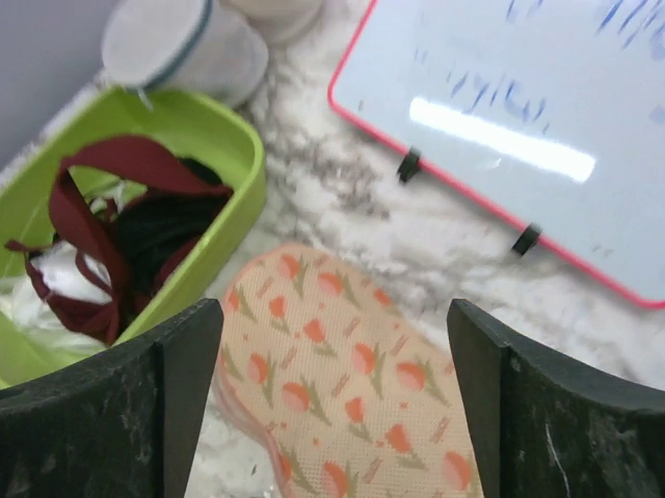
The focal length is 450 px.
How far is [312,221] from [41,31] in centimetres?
51.8

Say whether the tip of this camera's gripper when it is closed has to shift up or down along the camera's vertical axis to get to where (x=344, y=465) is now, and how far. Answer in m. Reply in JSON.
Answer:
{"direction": "down", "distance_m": 0.160}

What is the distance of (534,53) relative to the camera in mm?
413

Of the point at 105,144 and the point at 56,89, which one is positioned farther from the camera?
the point at 56,89

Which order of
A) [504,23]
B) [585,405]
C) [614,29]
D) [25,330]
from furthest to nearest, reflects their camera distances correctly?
[25,330], [504,23], [614,29], [585,405]

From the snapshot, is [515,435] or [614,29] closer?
[515,435]

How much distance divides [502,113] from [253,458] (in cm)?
40.7

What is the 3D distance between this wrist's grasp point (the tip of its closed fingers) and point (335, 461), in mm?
273

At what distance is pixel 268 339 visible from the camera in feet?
1.38

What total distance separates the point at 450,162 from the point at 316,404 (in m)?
0.27

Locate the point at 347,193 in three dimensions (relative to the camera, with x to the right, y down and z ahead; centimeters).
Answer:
(1.8, -6.4, 52.1)

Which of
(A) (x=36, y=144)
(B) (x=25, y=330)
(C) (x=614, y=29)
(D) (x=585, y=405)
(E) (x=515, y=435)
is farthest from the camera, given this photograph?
(A) (x=36, y=144)

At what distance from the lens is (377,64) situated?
0.50 meters

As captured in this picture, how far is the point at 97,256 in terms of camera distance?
1.413ft

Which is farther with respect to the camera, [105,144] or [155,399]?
[105,144]

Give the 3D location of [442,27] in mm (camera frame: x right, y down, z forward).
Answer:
(114, -230, 461)

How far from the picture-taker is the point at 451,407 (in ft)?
1.22

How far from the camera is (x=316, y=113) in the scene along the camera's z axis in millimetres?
583

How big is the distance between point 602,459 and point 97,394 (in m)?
0.08

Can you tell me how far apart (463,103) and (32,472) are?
18.15 inches

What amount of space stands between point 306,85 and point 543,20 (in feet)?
1.00

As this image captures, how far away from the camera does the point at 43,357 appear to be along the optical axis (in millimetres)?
495

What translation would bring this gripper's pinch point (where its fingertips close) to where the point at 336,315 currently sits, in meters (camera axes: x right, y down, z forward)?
(0.004, 0.044, 0.274)

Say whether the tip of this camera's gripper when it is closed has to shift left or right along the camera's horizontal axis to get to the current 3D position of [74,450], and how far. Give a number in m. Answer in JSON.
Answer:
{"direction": "left", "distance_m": 0.041}

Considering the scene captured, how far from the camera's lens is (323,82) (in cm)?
60.3

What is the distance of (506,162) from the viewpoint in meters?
0.43

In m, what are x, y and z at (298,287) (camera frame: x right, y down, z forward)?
(-0.032, 0.038, 0.443)
